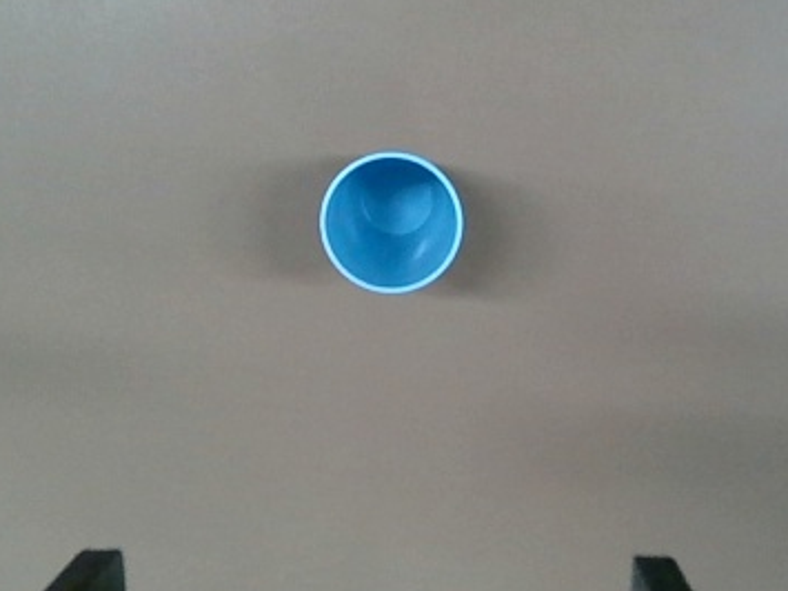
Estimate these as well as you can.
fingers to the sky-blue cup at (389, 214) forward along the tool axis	425 mm
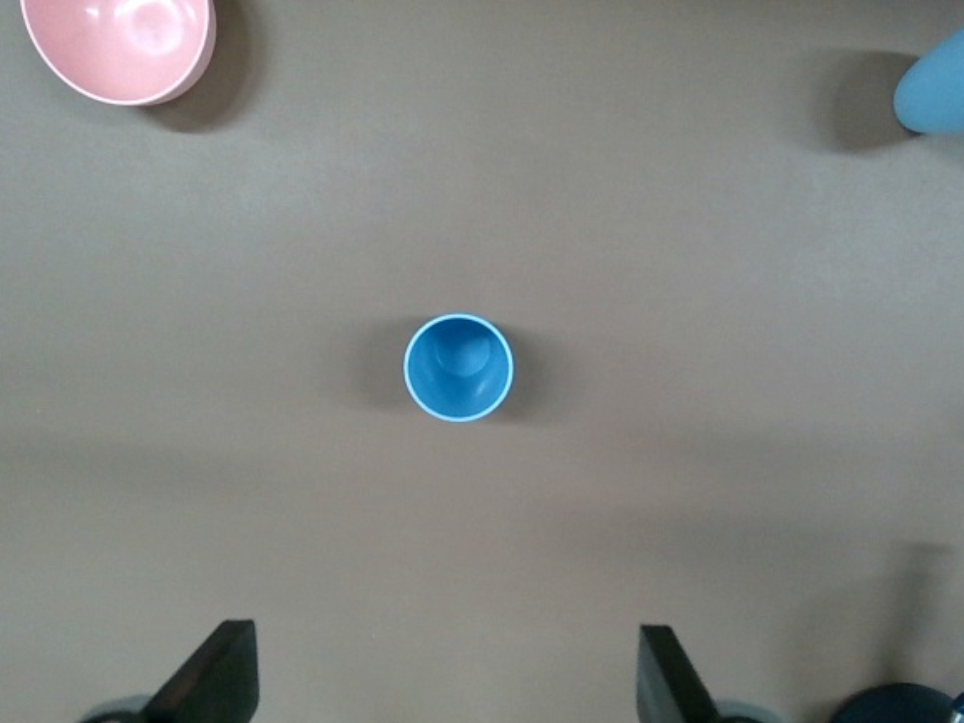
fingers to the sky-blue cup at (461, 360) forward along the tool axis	417 mm
